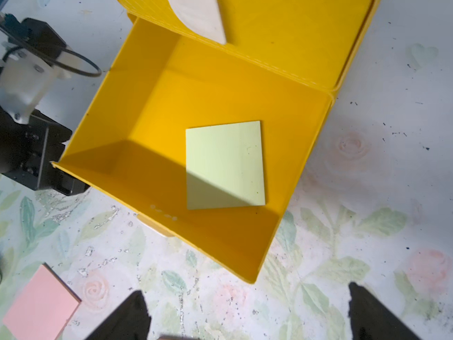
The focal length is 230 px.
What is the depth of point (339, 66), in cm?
13.1
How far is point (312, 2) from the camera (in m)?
0.105
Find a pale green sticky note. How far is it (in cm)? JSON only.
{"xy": [223, 149], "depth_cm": 23.0}
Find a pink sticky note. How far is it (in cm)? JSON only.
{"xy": [38, 316], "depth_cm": 29.8}
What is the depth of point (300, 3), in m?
0.108
